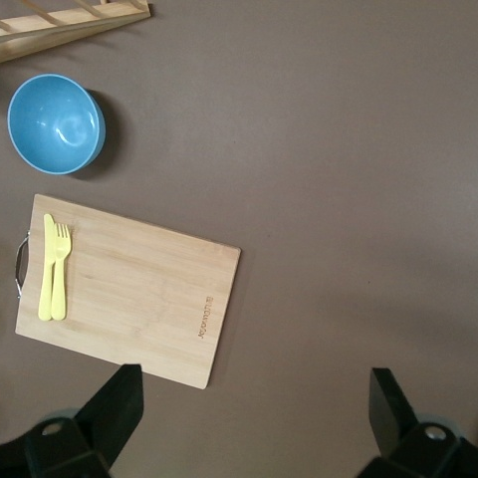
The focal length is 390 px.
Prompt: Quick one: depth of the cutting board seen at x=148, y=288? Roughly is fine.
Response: 60 centimeters

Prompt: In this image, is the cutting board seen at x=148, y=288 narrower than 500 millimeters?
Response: yes

